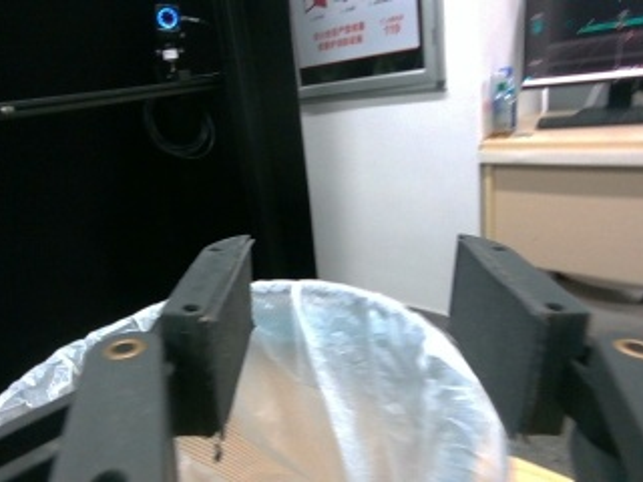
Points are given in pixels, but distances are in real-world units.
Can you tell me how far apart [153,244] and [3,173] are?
46.9 centimetres

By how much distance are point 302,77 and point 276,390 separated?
1523 mm

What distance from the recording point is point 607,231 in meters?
1.255

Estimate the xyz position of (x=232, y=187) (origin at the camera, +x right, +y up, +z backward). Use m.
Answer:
(-0.336, 0.200, -1.637)

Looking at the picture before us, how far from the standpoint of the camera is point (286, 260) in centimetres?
170.6

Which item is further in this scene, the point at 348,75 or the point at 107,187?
the point at 348,75

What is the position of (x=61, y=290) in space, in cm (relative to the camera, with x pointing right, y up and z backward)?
(-73.6, -13.9, -122.0)

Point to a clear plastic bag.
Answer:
(364, 392)

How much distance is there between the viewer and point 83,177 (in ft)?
4.013

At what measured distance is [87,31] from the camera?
116.2 centimetres

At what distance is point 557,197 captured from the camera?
4.270ft

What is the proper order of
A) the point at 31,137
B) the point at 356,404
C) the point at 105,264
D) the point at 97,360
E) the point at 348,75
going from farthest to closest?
the point at 348,75 > the point at 105,264 > the point at 31,137 > the point at 356,404 > the point at 97,360

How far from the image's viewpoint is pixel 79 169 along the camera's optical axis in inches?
47.77

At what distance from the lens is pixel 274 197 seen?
1.608 metres

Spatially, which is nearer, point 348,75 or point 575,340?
point 575,340

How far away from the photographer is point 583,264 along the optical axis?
1330 millimetres

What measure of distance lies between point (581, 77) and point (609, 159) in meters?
0.474

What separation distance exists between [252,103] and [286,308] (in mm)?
1303
